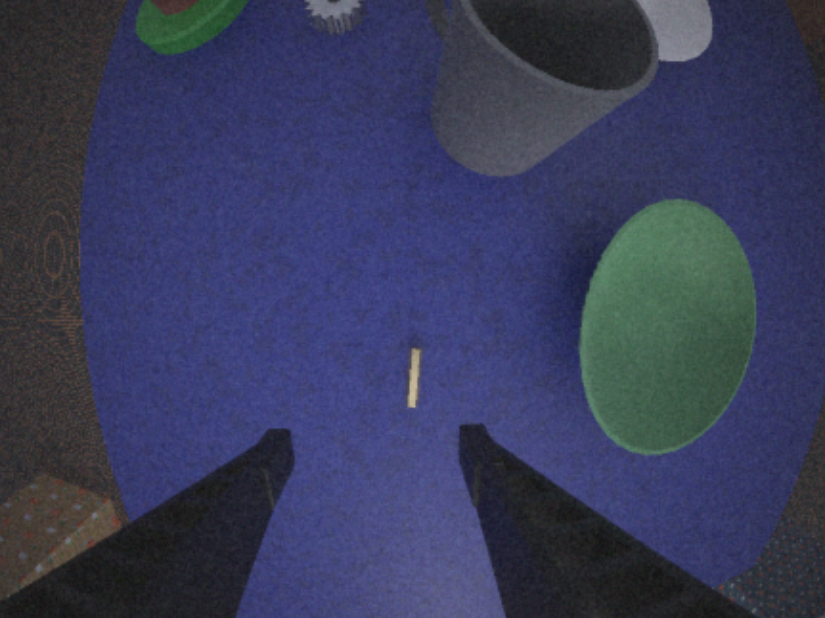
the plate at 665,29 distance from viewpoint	5.9 inches.
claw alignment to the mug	Right: 3.0 inches, then up: 7.5 inches.
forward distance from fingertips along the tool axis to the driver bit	2.5 inches.
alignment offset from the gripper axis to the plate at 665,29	Right: 8.3 inches, then up: 10.6 inches.
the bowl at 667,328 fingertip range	8.0 inches.
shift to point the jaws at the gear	Left: 0.9 inches, then up: 8.9 inches.
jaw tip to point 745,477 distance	15.2 inches.
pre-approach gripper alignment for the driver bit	Right: 0.8 inches, then up: 0.4 inches.
